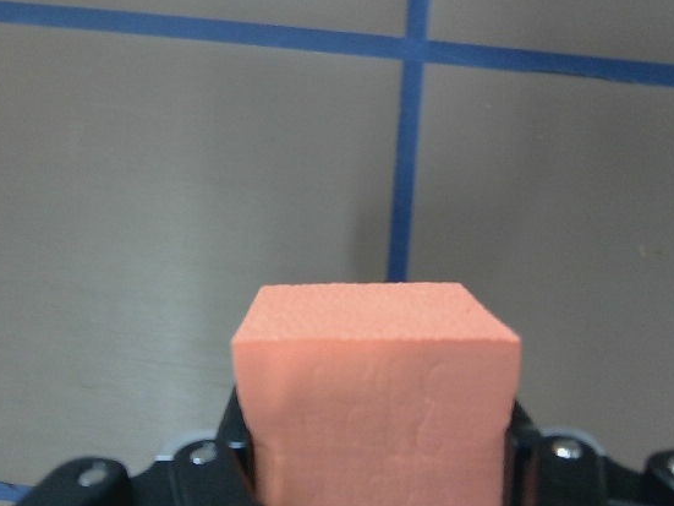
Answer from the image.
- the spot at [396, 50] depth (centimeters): 25.7
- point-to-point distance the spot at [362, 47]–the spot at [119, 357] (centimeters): 18.7
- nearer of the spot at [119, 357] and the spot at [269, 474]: spot at [269, 474]
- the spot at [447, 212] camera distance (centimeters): 26.4
